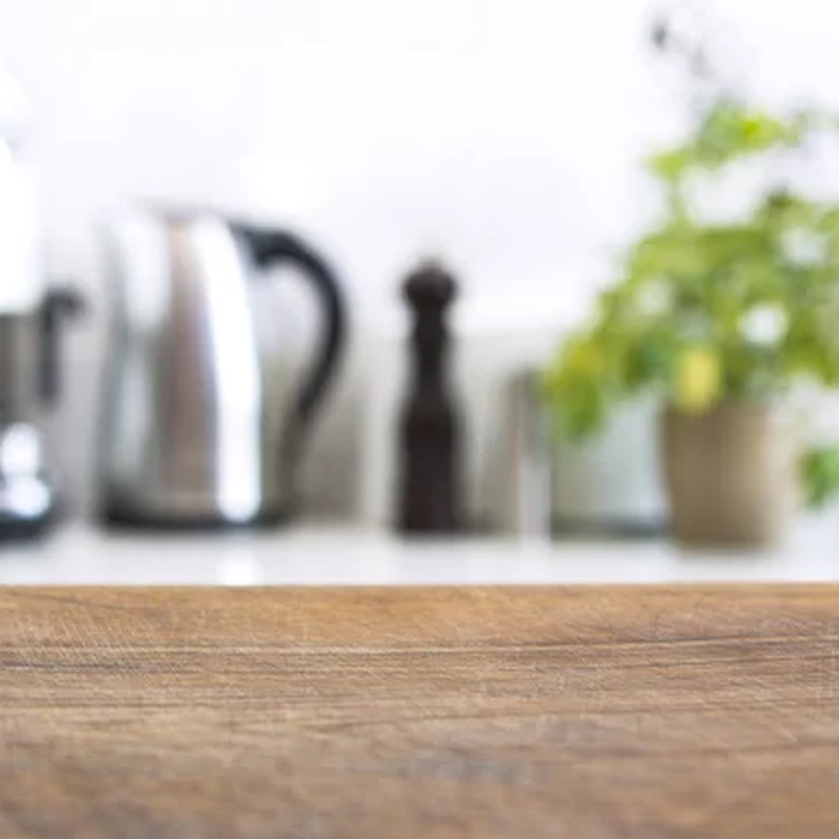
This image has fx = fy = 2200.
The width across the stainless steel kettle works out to 0.18 m.
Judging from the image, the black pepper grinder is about 0.21 m long.
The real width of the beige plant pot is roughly 0.10 m.
